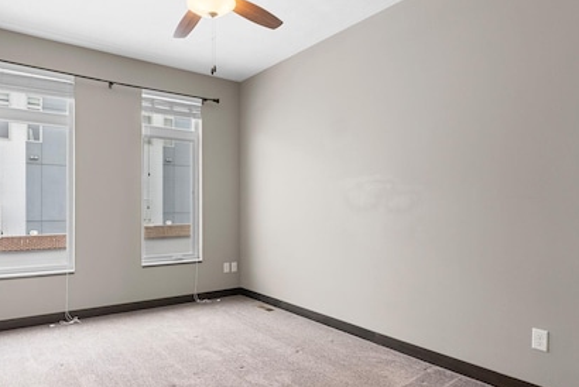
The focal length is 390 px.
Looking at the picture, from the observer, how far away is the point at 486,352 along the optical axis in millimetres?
2651

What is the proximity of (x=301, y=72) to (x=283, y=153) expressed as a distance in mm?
864

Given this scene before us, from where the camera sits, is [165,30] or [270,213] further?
[270,213]

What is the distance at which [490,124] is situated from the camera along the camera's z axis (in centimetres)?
270

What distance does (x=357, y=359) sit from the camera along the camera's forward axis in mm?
2974

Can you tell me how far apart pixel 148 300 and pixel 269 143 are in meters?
2.24

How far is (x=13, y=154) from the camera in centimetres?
355

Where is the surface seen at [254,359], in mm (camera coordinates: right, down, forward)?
(-270, 1254, 2905)

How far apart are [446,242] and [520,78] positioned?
1137mm

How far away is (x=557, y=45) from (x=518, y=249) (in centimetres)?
120

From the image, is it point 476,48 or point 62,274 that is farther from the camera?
point 62,274

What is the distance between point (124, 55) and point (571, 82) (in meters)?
3.86

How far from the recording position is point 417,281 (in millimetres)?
3071

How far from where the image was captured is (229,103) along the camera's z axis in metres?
5.03

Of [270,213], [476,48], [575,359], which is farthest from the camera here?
[270,213]

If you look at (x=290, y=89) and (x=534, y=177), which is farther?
(x=290, y=89)

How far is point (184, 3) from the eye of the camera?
312 centimetres

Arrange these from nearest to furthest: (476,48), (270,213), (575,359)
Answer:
(575,359), (476,48), (270,213)

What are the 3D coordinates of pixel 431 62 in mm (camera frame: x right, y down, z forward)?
(1027, -953, 3042)

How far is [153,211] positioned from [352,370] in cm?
278

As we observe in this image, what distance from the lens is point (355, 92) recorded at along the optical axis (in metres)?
3.61

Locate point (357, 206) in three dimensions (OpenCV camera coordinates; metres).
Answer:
(0.59, 0.13, 3.56)

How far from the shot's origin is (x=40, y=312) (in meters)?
3.54
